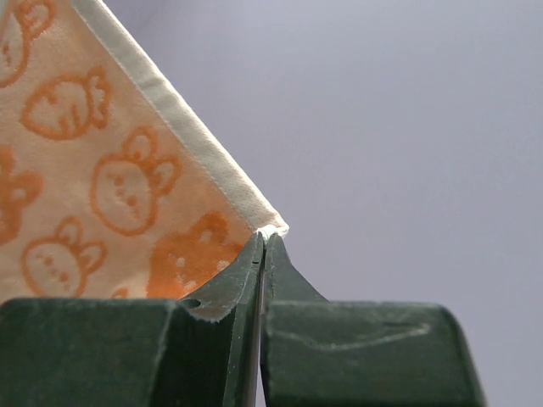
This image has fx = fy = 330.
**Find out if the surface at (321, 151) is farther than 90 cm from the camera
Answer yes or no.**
no

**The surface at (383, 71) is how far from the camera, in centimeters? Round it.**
50

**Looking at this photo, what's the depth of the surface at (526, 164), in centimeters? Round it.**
47

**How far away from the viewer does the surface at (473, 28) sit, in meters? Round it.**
0.48

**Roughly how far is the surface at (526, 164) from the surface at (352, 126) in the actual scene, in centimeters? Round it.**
25

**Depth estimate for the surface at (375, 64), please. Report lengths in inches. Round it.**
20

